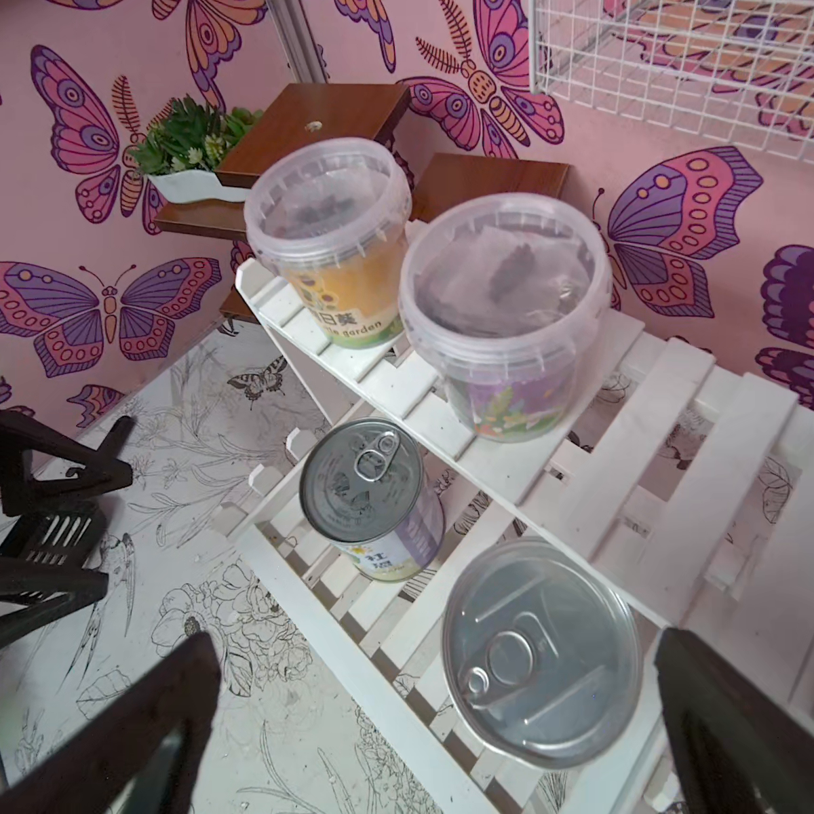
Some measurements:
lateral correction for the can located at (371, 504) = left
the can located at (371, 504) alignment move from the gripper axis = left 0.040 m and down 0.077 m
